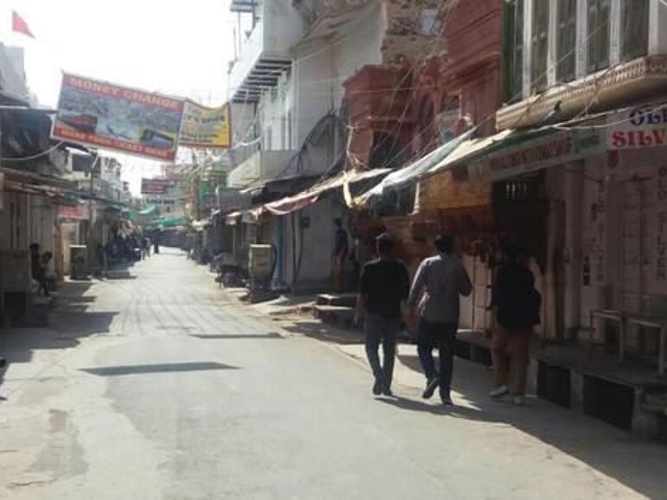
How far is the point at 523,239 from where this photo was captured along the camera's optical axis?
12400mm

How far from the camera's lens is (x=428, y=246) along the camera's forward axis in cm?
1641

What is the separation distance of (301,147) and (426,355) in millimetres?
18997

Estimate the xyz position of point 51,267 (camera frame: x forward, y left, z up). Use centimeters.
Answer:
(3418, 1121, -70)

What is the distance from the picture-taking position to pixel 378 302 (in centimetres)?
997

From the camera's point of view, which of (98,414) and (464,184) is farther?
(464,184)

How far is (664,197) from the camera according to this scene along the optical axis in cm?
1001

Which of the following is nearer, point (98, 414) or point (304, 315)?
point (98, 414)

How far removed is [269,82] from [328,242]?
949 cm

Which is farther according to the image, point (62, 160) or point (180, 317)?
point (62, 160)

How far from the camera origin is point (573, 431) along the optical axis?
8488 millimetres

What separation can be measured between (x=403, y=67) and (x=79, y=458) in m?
14.9

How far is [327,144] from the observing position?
27676mm

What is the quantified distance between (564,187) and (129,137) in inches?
452

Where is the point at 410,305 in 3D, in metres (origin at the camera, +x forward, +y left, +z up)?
(10.02, -0.88, -0.64)

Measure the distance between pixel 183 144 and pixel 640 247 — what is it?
14389mm

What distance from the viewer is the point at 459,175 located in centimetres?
1259

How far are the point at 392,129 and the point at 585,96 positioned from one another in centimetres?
1140

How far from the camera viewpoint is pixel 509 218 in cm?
1229

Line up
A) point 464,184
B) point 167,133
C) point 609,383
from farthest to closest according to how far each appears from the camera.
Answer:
1. point 167,133
2. point 464,184
3. point 609,383

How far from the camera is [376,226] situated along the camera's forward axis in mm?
19345

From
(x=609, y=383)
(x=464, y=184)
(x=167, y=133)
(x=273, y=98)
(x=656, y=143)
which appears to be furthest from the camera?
(x=273, y=98)

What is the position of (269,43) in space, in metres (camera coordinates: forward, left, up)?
(29.37, 2.17, 7.00)
